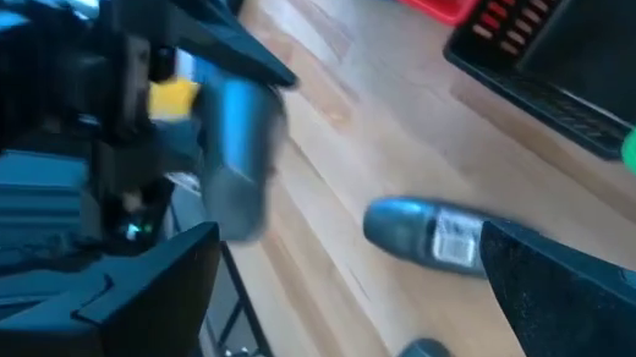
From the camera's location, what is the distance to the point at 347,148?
0.368m

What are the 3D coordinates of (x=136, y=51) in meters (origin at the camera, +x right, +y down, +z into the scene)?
(-0.085, -0.059, 0.187)

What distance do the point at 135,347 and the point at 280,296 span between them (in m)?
0.371

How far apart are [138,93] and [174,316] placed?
147 millimetres

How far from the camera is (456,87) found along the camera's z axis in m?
0.283

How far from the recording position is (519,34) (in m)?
0.234

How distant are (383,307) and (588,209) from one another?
16.2cm

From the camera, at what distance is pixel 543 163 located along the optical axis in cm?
23.0

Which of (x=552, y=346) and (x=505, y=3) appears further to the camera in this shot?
(x=505, y=3)

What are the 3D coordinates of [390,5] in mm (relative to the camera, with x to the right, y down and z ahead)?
(64, -151, 346)

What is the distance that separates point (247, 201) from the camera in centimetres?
14.1

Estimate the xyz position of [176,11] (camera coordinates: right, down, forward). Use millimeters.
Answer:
(-60, -71, 170)

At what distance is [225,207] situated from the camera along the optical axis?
0.141 metres

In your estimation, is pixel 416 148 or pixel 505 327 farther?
pixel 416 148

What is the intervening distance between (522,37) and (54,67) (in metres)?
0.247

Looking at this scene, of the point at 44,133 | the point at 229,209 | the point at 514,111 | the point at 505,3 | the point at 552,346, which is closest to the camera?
the point at 552,346

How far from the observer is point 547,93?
0.218m

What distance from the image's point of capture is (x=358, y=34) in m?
0.374

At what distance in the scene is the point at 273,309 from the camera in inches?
17.04

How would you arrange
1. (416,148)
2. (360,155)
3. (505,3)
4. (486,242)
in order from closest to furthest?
(486,242) → (505,3) → (416,148) → (360,155)

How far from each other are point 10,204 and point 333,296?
2933 millimetres

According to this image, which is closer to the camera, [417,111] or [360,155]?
[417,111]

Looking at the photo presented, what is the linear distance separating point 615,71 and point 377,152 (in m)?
0.174
